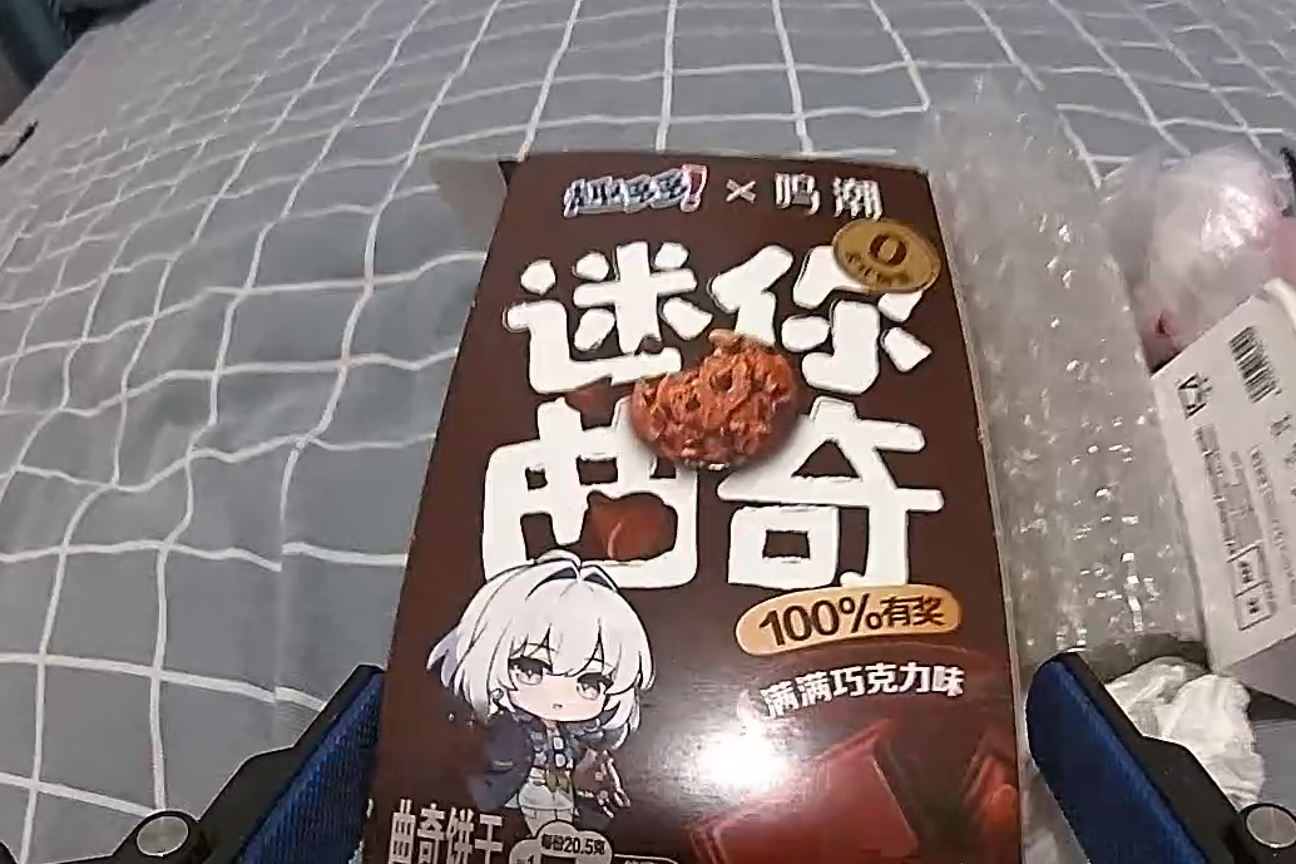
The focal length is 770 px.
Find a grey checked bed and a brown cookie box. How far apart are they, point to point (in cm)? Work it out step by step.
Grey checked bed: at (157, 391), depth ~ 20.7 cm
Brown cookie box: at (707, 518), depth ~ 10.3 cm
Difference across the image ~ 18.6 cm
Depth difference = 20.7 - 10.3 = 10.4 cm
Total distance = sqrt(difference across the image**2 + depth difference**2) = sqrt(18.6**2 + 10.4**2) = 21.3 cm
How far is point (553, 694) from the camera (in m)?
0.091
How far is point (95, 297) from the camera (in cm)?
24.4
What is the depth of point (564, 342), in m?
0.118
